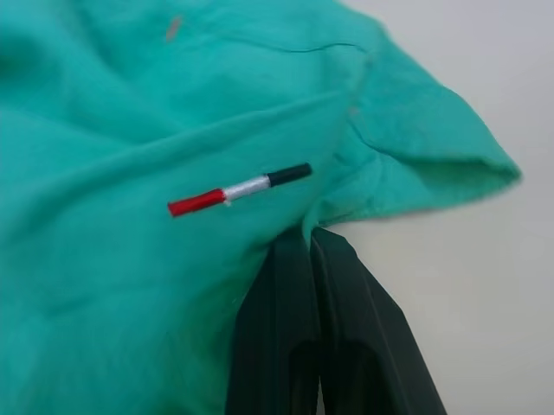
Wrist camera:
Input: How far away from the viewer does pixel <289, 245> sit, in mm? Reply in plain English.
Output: Estimated at 77 millimeters.
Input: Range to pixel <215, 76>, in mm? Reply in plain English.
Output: 109 millimeters, roughly.
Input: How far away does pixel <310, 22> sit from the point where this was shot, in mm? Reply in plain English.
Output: It's 119 millimeters away.
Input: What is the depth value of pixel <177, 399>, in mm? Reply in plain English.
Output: Pixel <177, 399> sits about 74 millimeters away.
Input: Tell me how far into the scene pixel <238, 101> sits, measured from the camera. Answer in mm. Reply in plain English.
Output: It's 104 millimeters away.
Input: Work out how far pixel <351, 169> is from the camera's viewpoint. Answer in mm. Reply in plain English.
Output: 100 millimeters, roughly.
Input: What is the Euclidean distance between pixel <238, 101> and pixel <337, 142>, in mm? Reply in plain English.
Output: Best guess: 32 millimeters.
